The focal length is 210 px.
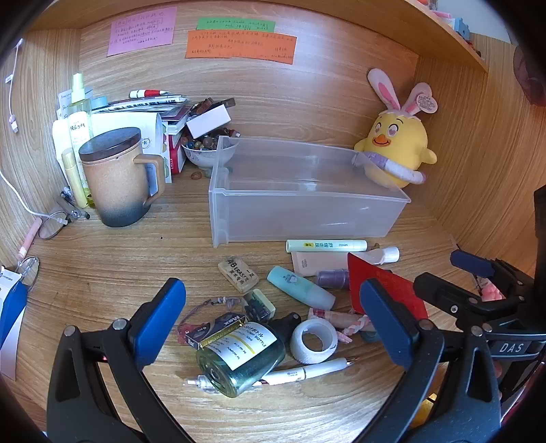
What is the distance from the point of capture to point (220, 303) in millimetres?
187

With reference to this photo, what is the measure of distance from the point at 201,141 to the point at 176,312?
314 millimetres

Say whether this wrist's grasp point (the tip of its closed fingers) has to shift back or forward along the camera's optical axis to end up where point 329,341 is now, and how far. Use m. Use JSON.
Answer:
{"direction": "forward", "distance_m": 0.020}

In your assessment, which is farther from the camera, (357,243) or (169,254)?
(357,243)

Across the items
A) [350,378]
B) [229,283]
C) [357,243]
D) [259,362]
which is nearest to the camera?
[259,362]

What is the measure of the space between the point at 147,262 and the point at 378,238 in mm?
318

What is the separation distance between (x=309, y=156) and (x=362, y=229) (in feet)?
0.521

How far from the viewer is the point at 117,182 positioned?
0.636ft

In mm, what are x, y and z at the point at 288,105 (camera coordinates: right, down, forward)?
(32, -243, 393)

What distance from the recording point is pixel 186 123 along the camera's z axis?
1.053 feet

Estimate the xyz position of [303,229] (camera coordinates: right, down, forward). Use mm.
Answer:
(37, 10, 252)

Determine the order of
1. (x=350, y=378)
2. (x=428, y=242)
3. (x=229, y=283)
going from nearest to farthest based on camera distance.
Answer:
(x=350, y=378)
(x=229, y=283)
(x=428, y=242)

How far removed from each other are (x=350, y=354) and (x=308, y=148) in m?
0.310

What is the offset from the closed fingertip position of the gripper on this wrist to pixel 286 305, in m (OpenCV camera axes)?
(0.014, 0.048, 0.064)

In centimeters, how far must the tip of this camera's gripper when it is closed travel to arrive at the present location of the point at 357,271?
7.5

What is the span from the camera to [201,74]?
1.035ft

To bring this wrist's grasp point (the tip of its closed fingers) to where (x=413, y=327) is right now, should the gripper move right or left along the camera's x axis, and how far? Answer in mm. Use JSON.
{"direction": "right", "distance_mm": 55}

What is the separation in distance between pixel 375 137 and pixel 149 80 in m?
0.483

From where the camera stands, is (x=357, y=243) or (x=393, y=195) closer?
(x=357, y=243)

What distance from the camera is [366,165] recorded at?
13.48 inches

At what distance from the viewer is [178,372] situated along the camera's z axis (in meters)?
0.127

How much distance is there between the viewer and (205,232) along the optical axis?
0.256m

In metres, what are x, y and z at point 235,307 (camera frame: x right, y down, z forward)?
(-0.036, 0.082, 0.186)

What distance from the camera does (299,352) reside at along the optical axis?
141 mm

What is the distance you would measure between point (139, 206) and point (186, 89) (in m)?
0.256

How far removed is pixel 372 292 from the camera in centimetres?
9.3

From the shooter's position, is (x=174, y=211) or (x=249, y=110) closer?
(x=174, y=211)
